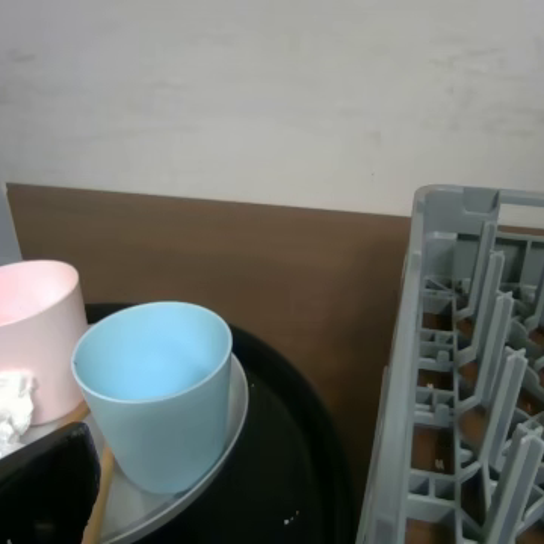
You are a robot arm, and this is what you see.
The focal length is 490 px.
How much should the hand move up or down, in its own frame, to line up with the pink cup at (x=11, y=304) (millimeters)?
The up/down move of the end effector in its own frame that lines it up with the pink cup at (x=11, y=304) is 79 millimetres down.
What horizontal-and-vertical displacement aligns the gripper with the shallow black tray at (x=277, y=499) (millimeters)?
The offset is 29 millimetres to the left and 154 millimetres down.
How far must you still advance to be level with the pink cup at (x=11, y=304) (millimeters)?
Still 203 millimetres.
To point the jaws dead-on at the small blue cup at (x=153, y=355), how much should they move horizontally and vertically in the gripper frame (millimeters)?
The alignment correction needed for the small blue cup at (x=153, y=355) in the tool frame is 100 millimetres to the left and 88 millimetres down.
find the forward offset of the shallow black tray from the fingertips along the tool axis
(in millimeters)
120 millimetres or so.
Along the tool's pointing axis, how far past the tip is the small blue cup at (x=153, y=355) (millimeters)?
Still 160 millimetres.
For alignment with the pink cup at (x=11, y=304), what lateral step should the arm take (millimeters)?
205 millimetres to the left.
